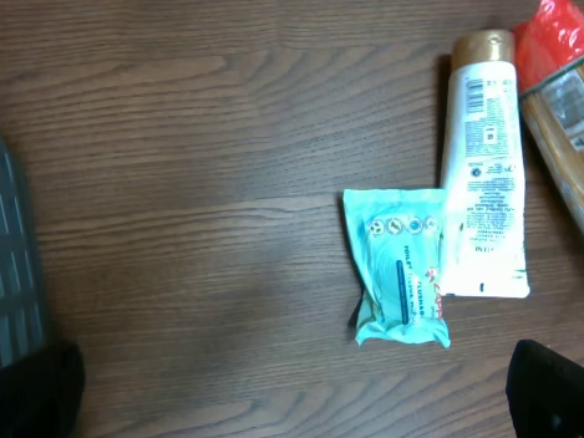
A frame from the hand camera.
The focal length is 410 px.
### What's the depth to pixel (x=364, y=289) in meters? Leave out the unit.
0.342

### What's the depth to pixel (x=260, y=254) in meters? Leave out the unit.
0.334

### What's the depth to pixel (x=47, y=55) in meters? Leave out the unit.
0.317

